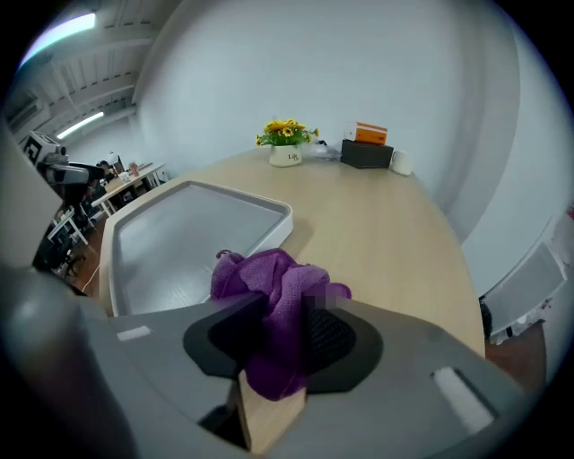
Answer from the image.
I need to know: is the tray at (180, 234) over 11 cm from the camera?
yes
What is the depth value of the cloth at (270, 279) in cm?
9.9 cm
For the point at (290, 243) and the point at (357, 305), how much farther from the camera is the first in cm?
11.7 cm
Depth estimate for the point at (302, 183), please. Answer in cm.
35.4 cm
